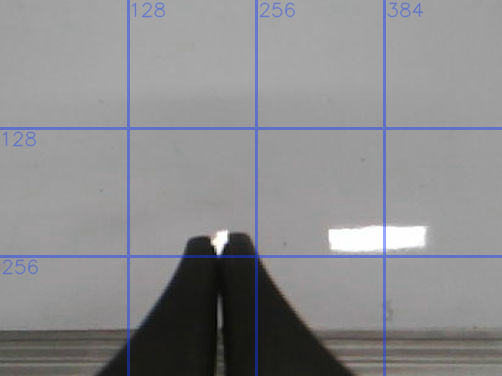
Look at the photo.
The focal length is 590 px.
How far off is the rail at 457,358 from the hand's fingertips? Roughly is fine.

85 millimeters

